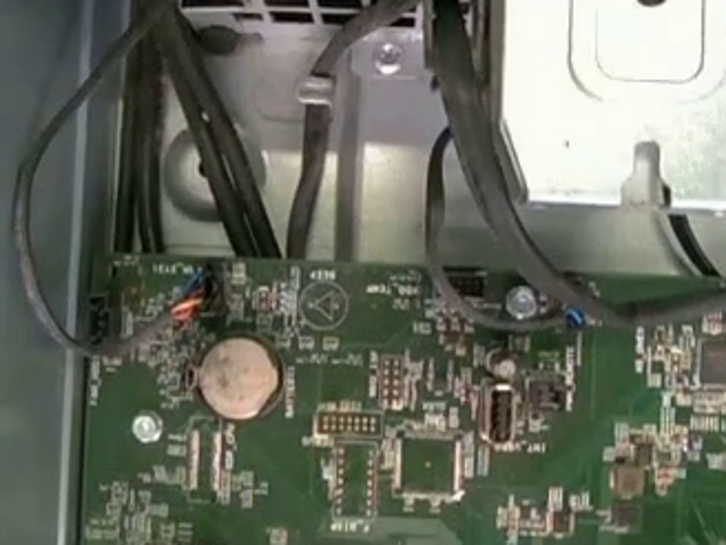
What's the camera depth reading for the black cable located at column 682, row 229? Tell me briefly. 22.7 centimetres or so.
